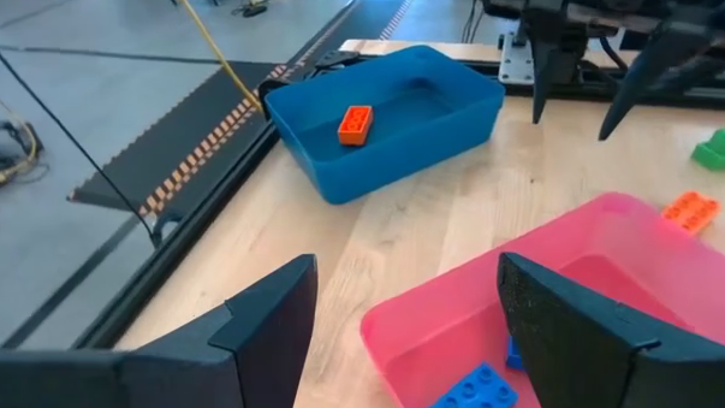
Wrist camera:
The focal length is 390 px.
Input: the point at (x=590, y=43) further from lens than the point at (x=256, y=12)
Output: no
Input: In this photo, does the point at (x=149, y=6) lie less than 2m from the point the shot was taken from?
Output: no
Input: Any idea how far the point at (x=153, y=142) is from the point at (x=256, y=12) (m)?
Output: 2.03m
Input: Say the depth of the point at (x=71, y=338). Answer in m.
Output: 1.33m
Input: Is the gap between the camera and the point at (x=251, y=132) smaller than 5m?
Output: yes
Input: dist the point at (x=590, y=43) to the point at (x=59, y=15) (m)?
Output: 5.22m
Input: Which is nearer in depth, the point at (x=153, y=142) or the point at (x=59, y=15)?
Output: the point at (x=153, y=142)
